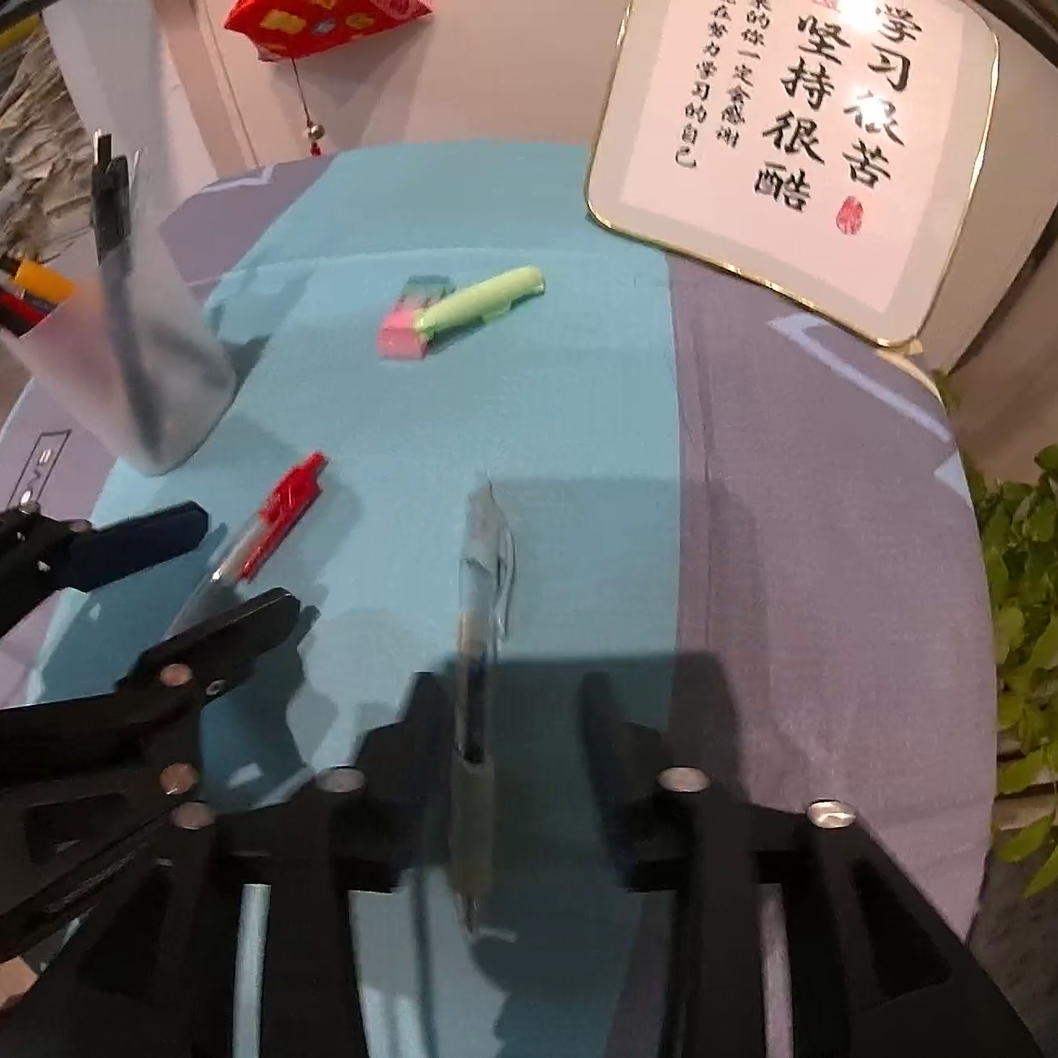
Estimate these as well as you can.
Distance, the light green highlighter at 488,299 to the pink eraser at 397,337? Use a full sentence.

distance from the light green highlighter at 488,299 to the pink eraser at 397,337 is roughly 4.1 cm

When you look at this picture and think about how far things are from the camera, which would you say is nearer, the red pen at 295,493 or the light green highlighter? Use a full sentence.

Between the light green highlighter and the red pen at 295,493, the nearer to the camera turns out to be the red pen.

